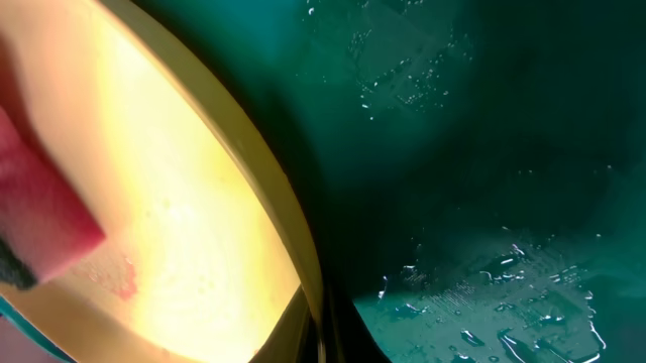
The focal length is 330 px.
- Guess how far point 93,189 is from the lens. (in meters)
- Depth: 0.121 meters.
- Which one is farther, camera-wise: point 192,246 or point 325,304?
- point 192,246
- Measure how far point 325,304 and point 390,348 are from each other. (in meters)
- Looks like 0.034 meters.
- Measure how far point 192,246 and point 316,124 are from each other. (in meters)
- Roughly 0.068 meters.
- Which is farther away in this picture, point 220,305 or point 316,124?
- Point 220,305.
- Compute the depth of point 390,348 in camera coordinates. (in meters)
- 0.104 meters from the camera.
